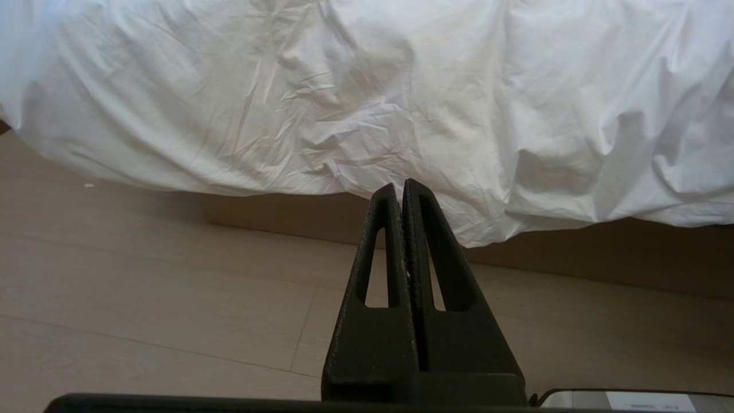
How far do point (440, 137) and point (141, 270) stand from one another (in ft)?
2.596

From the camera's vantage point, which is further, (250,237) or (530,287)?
(250,237)

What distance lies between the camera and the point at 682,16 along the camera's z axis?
41.9 centimetres

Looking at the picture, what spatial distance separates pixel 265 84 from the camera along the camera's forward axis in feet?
1.754

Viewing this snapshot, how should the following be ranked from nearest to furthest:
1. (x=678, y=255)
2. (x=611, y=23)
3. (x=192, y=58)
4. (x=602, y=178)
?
(x=611, y=23)
(x=602, y=178)
(x=192, y=58)
(x=678, y=255)

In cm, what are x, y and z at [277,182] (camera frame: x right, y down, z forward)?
(-14.2, -4.9, 60.8)

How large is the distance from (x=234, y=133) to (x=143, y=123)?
5.91 inches

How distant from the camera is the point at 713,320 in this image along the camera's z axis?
79.0 cm

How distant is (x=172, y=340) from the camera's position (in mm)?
773

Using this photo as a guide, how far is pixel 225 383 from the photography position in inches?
28.09

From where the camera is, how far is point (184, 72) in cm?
52.8

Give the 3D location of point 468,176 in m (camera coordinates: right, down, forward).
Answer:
(0.127, -0.045, 0.465)

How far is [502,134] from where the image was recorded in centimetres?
45.0

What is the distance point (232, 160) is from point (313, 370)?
423mm

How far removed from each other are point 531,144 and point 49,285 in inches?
41.40

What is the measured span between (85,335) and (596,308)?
3.576 ft

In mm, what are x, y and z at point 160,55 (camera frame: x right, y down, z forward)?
(-287, -221, 525)

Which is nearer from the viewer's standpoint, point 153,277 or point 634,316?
point 634,316

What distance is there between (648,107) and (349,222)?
59.5 centimetres

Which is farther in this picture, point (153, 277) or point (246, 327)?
point (153, 277)

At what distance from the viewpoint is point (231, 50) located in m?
0.507

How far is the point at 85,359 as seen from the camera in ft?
2.451

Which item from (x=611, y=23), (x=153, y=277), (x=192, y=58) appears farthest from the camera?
(x=153, y=277)
